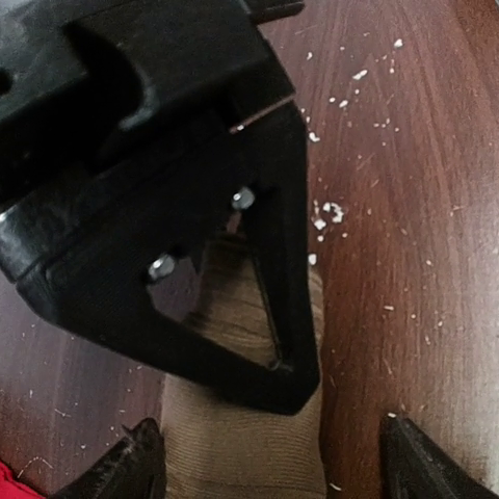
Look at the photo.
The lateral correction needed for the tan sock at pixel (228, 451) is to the left.
